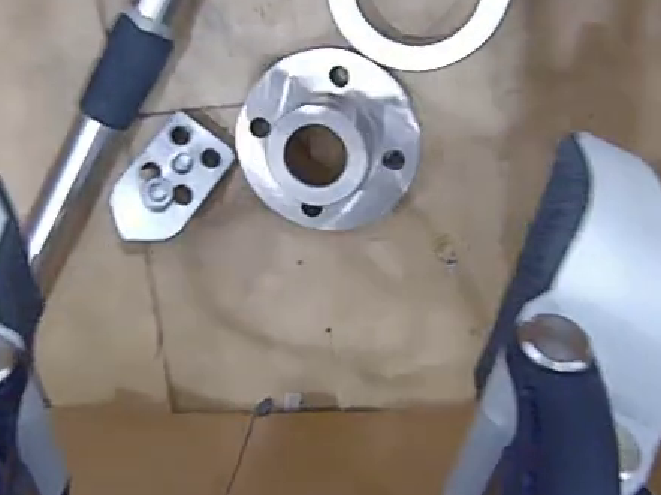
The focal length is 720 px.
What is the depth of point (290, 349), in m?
0.247
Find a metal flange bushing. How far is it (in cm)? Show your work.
Location: (326, 130)
Edges: (246, 99), (410, 181)
Apparent span = √((410 - 246)² + (181 - 99)²) = 183 px
Actual span ≈ 5.5 cm
Depth = focal length · actual span / apparent span = 720 · 5.5 / 183 = 21.6 cm
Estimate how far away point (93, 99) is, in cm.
22.0
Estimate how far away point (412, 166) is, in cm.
21.2
